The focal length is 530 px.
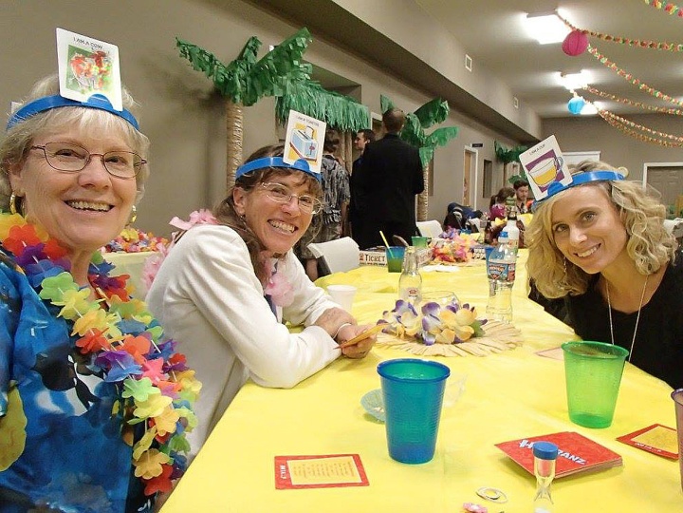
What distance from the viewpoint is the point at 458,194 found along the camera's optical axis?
966 cm

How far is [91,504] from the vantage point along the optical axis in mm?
861

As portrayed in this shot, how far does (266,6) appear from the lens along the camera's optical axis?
14.0 ft

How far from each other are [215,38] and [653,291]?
11.0 feet

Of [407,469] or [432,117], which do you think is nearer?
[407,469]

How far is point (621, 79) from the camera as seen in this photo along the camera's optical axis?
8.88 meters

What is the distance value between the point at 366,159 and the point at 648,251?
10.8 ft

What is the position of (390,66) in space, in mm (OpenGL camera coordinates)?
(590, 2297, -6402)

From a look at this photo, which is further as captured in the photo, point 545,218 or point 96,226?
point 545,218

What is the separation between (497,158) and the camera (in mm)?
12141

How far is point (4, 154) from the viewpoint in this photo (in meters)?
1.01

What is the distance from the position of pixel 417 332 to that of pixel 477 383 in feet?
1.13

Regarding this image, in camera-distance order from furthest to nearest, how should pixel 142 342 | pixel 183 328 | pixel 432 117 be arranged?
pixel 432 117 → pixel 183 328 → pixel 142 342

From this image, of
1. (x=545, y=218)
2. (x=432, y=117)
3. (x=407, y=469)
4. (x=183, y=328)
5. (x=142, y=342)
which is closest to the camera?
(x=407, y=469)

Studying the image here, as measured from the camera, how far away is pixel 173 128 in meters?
3.56

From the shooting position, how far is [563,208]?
4.90 feet

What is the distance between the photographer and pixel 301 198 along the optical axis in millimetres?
1531

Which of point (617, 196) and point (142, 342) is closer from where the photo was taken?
point (142, 342)

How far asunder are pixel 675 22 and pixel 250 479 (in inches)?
285

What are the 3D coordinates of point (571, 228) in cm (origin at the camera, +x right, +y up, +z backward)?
(65, 8, -149)

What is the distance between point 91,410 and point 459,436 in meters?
0.61

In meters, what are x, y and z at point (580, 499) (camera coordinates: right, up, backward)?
(0.31, -0.32, -0.70)

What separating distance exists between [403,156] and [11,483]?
4012 millimetres
